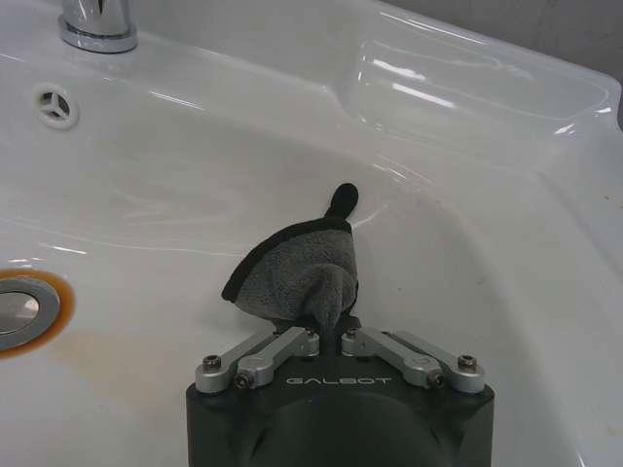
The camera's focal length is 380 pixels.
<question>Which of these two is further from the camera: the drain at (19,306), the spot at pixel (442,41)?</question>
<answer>spot at pixel (442,41)</answer>
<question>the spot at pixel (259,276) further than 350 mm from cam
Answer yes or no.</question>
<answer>No.</answer>
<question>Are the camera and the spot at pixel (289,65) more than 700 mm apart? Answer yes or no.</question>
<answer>No.</answer>
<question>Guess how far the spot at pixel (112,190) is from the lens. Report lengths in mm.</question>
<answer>269</answer>
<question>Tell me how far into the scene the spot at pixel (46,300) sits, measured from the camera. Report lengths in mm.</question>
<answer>243</answer>
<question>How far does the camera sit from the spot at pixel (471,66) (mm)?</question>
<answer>308</answer>
